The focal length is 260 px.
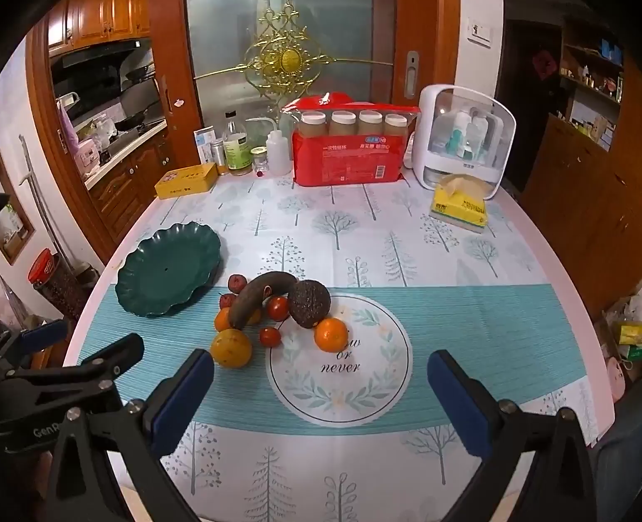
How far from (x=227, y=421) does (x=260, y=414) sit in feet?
0.150

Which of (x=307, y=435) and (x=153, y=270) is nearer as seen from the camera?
(x=307, y=435)

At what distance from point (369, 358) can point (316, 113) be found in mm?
499

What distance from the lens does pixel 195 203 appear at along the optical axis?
0.611 metres

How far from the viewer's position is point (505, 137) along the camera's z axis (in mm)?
471

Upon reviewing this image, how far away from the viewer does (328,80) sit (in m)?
0.607

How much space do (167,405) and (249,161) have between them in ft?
2.394

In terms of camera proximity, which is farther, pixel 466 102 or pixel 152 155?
pixel 152 155

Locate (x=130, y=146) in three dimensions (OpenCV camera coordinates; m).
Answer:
(-1.228, -0.770, 1.186)

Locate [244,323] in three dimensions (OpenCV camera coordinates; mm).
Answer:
(-98, 79, 308)

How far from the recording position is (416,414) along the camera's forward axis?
26.3 centimetres

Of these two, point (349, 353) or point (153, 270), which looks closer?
point (349, 353)

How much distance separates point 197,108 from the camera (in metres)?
0.626

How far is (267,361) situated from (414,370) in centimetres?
20.1

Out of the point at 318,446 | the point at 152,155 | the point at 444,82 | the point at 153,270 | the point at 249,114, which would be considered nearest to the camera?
the point at 318,446

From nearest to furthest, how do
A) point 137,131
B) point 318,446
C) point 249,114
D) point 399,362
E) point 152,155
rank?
point 318,446, point 399,362, point 249,114, point 137,131, point 152,155

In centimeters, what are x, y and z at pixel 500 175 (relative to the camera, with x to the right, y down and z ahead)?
(48.2, -24.0, 53.6)

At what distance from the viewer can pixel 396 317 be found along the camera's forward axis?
367 mm

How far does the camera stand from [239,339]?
296mm

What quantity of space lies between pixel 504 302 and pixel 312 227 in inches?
16.01

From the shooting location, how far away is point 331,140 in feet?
1.734

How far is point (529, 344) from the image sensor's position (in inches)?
12.23

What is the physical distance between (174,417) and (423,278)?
421mm
